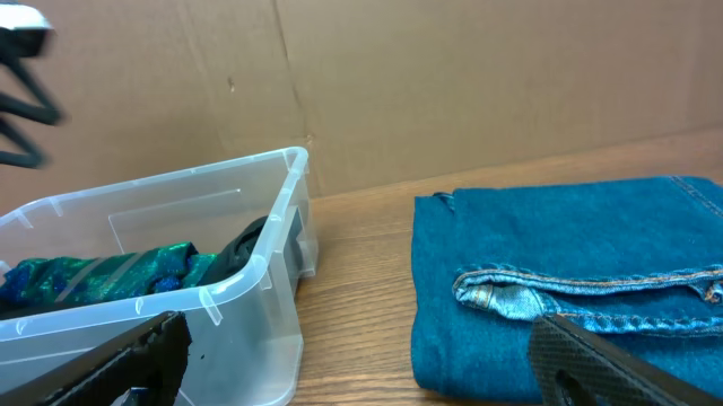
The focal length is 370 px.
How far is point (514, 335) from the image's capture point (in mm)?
256

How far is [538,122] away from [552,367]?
577 millimetres

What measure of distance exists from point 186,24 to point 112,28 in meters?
0.12

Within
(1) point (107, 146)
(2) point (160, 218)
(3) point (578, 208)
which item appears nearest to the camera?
(3) point (578, 208)

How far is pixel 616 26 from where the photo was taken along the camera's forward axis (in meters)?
0.52

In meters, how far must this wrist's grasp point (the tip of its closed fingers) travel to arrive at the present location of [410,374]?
0.23

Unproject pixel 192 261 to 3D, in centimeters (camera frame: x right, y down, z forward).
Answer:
(-20.1, 7.3, 44.4)

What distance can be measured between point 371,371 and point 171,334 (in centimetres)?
24.5

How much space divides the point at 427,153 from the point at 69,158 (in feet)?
2.04

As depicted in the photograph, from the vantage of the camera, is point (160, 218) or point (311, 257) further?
point (160, 218)

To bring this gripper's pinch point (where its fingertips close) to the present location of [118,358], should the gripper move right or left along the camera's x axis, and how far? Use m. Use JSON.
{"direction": "left", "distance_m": 0.046}

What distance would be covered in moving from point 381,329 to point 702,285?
0.24 meters

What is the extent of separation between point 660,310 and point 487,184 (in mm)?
327

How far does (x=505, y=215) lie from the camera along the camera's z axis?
1.190 feet

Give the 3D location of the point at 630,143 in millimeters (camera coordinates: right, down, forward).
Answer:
(431, -91, 574)

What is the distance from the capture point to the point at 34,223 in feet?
1.54

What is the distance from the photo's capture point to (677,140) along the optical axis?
0.55 meters

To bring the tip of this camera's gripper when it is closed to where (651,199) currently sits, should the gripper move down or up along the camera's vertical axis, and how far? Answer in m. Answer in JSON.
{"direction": "up", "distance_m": 0.037}

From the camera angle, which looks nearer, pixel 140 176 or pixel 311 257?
pixel 311 257

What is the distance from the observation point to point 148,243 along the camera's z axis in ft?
1.66

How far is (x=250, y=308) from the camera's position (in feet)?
0.81

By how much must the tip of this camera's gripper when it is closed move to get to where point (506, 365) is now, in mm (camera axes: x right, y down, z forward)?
(100, 76, 150)

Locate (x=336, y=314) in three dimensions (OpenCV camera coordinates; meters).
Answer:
(-0.022, 0.114, 0.370)

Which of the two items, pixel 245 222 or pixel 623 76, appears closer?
pixel 245 222

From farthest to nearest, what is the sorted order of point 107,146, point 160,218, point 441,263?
point 107,146 → point 160,218 → point 441,263

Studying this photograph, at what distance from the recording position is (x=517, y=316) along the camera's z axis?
0.26m

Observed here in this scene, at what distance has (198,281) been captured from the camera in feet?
1.33
